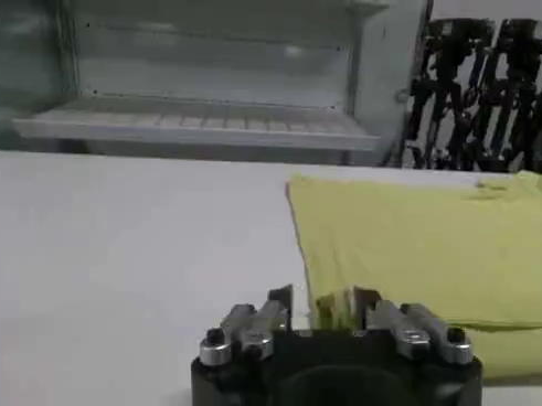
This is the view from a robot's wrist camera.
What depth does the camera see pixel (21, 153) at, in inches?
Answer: From the lens, pixel (21, 153) is about 19.9 inches away.
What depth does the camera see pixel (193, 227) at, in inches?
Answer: From the lens, pixel (193, 227) is about 13.5 inches away.
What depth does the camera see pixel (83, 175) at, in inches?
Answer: From the lens, pixel (83, 175) is about 17.6 inches away.
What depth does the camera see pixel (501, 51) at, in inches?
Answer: From the lens, pixel (501, 51) is about 41.7 inches away.
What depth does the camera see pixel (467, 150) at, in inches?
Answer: From the lens, pixel (467, 150) is about 45.0 inches away.
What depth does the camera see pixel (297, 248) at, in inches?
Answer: From the lens, pixel (297, 248) is about 12.5 inches away.
